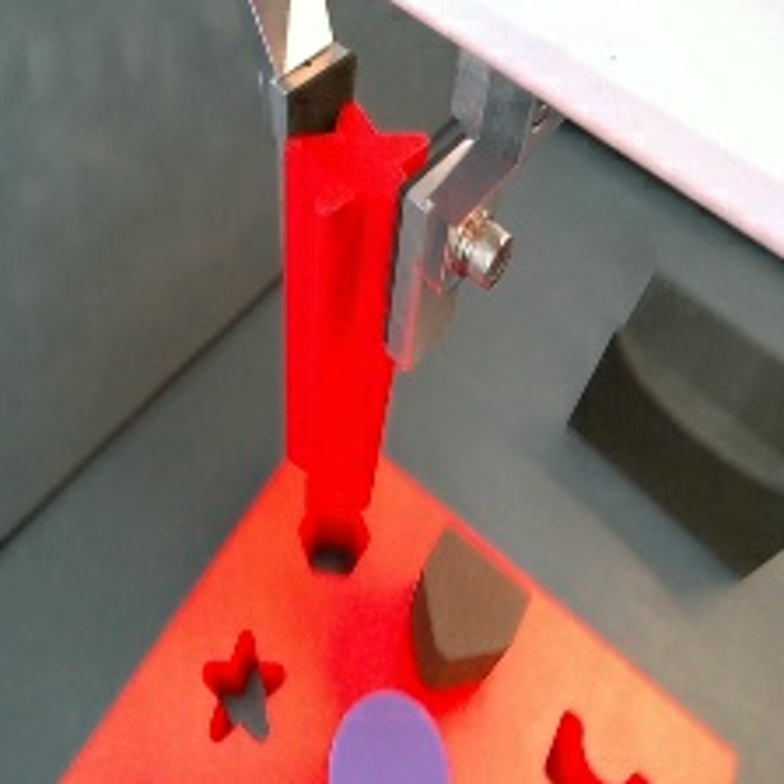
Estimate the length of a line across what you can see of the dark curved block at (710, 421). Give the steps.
Physical size: about 10.9 cm
Edge pixels: (647, 493), (768, 356)
Apparent size = sqrt((768 - 647)^2 + (493 - 356)^2) = 183 px
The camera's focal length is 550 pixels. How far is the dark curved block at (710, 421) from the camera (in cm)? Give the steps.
Depth = focal length * physical size / apparent size = 550 * 10.9 / 183 = 32.8 cm
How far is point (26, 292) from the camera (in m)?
0.33
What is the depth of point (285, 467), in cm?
29.5
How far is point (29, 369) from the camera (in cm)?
33.0
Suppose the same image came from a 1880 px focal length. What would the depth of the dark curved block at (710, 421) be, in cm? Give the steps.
Depth = focal length * physical size / apparent size = 1880 * 10.9 / 183 = 112.0 cm
